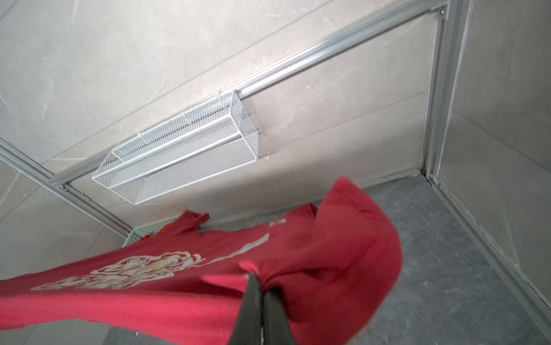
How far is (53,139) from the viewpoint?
0.580 meters

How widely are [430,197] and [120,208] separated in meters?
1.083

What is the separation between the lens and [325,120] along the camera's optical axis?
1.603 feet

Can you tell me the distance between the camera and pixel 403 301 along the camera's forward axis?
403 millimetres

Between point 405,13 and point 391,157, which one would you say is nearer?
point 405,13

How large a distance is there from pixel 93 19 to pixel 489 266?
90.3 centimetres

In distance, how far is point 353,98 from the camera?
448 millimetres

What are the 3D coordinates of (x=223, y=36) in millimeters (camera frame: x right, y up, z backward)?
(-81, 249, -379)

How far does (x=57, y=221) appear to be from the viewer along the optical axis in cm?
68.4

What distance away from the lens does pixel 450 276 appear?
0.399m

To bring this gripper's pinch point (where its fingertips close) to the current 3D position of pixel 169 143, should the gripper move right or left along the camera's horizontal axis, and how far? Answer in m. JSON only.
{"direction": "left", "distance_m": 0.203}

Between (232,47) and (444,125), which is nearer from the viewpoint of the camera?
(232,47)

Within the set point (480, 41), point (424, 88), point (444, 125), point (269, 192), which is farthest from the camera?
point (269, 192)

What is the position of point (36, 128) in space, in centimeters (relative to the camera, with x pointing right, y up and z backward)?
(-65.9, 12.0, -55.6)

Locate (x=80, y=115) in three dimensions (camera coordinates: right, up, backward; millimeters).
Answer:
(-496, 144, -519)

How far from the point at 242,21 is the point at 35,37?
439 mm

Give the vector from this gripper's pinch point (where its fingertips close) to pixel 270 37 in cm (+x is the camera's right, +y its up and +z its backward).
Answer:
(1.3, 29.6, -28.0)

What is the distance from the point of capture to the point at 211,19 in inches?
14.25

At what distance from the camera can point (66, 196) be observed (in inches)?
28.18

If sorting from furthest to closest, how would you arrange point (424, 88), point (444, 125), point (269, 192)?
point (269, 192) → point (444, 125) → point (424, 88)

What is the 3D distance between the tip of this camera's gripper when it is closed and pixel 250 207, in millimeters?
653

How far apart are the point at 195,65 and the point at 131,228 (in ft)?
2.659

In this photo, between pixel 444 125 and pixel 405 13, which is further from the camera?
pixel 444 125

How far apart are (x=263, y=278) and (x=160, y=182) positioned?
57.7 centimetres

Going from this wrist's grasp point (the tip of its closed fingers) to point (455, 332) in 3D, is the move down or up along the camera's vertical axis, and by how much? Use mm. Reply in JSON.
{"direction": "down", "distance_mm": 220}

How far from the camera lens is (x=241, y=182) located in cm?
65.8

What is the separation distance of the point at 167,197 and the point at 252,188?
0.334 m
